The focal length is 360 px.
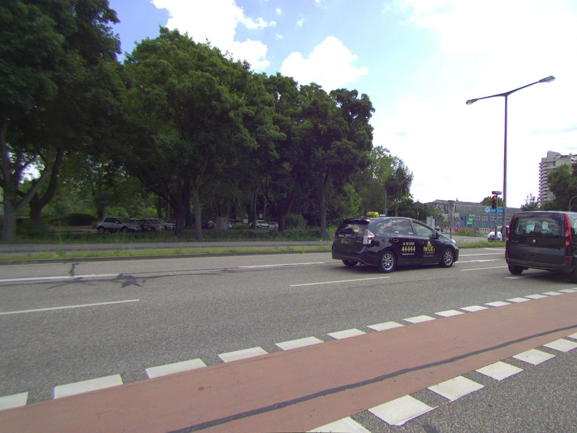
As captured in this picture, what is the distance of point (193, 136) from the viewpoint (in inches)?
984

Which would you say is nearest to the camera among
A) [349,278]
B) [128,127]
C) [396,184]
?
[349,278]

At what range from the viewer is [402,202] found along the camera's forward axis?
72455 millimetres

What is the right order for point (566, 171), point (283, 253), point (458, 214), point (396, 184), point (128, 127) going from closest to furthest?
point (283, 253)
point (128, 127)
point (396, 184)
point (566, 171)
point (458, 214)

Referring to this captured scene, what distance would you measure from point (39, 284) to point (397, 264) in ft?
30.0

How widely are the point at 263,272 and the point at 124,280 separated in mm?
3175

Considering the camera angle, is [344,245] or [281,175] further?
[281,175]

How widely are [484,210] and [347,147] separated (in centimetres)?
6545

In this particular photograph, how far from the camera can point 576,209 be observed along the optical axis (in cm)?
4982

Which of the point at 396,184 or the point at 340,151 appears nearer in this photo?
the point at 340,151

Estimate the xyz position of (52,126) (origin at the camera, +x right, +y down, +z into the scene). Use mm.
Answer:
(-12326, -4522, 19439)

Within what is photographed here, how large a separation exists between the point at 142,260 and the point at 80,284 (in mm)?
3705

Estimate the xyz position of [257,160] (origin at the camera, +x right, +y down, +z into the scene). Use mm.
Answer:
(-3551, -6217, 41406)

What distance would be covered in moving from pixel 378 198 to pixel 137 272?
2510 inches

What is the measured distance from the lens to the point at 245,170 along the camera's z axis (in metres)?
27.0

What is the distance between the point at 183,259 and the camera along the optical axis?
37.6 ft

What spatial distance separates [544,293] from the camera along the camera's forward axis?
6.84m

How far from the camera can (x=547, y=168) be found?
52.2 meters

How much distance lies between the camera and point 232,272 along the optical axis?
9.08 metres

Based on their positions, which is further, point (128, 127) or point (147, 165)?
point (147, 165)

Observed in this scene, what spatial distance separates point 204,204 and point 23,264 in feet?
229

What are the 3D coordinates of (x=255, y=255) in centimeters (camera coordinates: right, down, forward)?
(-117, 135, 1278)

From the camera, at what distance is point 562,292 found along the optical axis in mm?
6955
